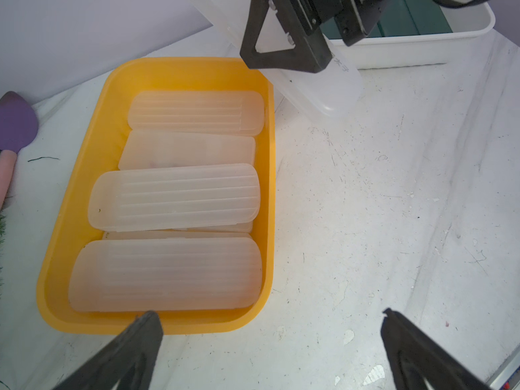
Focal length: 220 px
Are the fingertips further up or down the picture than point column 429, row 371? Up.
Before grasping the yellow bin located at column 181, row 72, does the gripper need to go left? Yes.
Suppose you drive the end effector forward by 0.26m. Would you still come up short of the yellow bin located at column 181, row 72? Yes.
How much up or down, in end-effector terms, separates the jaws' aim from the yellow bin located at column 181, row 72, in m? 0.092m up.
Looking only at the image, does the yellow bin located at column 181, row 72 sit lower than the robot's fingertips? No.
